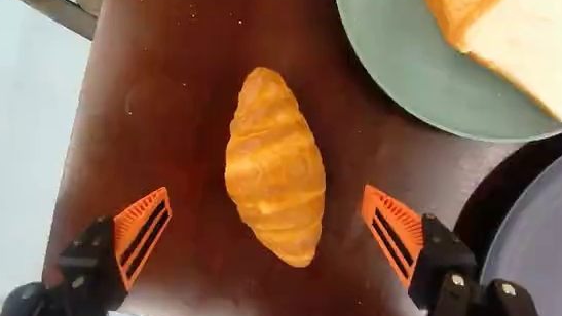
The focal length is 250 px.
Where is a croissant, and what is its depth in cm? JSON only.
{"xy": [274, 169], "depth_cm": 14.9}
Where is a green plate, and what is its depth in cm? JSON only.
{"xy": [431, 79], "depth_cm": 17.9}
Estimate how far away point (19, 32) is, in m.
0.906
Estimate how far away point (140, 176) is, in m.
0.196
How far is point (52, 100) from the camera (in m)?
0.937
